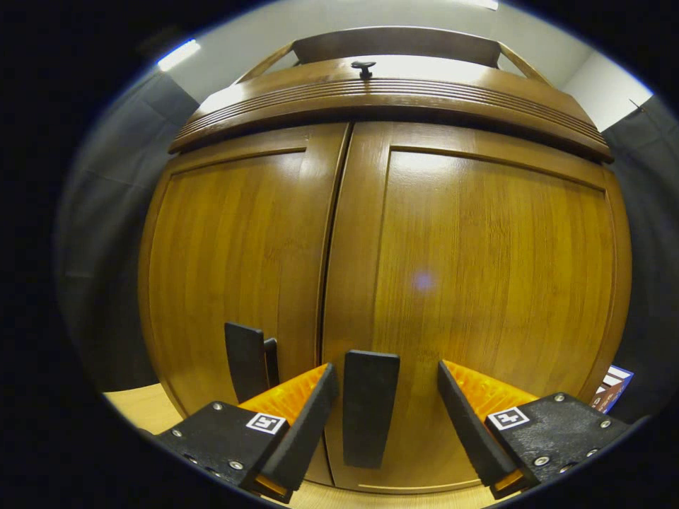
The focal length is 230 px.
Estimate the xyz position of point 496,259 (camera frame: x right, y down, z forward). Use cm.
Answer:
(10.3, 0.3, 12.3)

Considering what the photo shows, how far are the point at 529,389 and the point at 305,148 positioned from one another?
28.9cm

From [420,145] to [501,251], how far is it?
107 millimetres

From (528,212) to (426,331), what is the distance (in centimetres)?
12.3

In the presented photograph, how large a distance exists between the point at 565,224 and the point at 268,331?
25.3cm

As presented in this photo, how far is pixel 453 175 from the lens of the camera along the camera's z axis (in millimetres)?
138

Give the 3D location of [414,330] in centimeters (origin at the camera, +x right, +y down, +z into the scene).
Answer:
(4.6, 5.5, 13.1)

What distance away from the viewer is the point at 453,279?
0.130 metres

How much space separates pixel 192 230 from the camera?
0.665 ft

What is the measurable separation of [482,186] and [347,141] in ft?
0.372

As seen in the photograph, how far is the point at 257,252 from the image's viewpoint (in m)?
0.172

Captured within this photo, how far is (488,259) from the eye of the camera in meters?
0.125

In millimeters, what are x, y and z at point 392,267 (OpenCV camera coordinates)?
(34, 10, 142)

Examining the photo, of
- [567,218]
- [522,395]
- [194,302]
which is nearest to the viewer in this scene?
[522,395]

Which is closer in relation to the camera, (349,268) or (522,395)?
(522,395)

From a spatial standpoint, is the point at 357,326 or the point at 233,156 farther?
the point at 233,156

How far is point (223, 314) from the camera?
0.581 feet

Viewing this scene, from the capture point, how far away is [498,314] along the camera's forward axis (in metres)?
0.118

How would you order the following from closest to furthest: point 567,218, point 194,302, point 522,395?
1. point 522,395
2. point 567,218
3. point 194,302

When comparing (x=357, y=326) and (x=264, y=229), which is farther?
(x=264, y=229)

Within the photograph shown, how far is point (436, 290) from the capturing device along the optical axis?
132 millimetres

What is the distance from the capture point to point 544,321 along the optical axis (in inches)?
4.13
